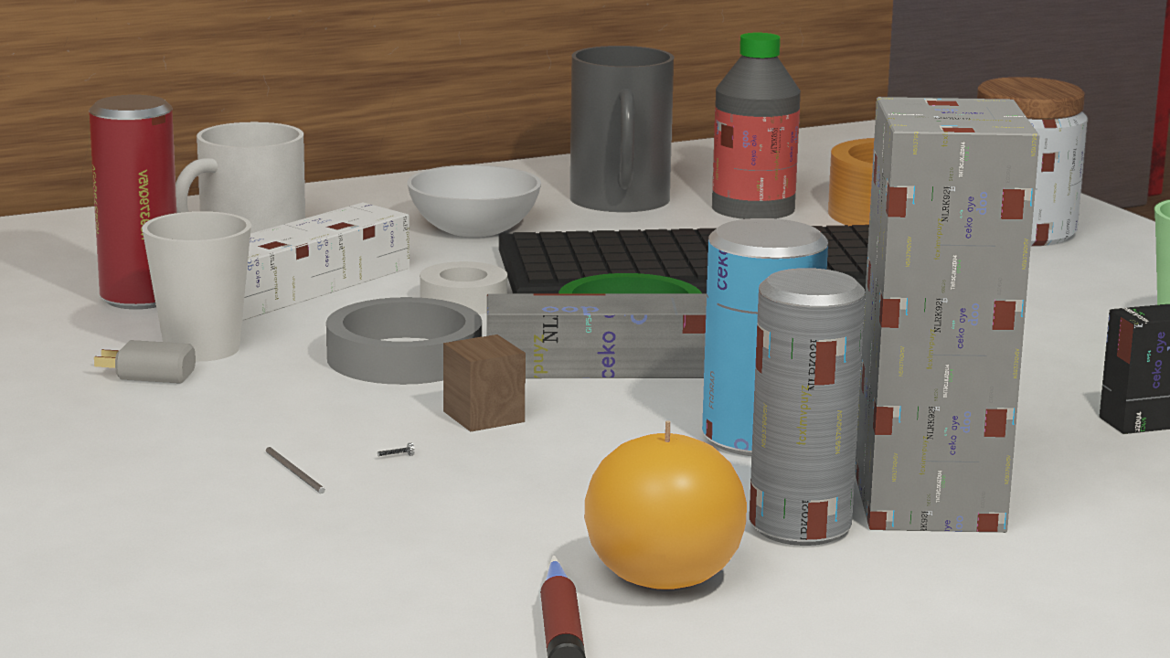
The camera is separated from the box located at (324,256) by 1.53 m.
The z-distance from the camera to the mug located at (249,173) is 1.60 m.
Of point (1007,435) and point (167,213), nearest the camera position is point (1007,435).
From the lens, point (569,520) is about 1.19 m away.
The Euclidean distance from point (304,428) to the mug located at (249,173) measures 0.35 m.
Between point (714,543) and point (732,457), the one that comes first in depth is point (714,543).
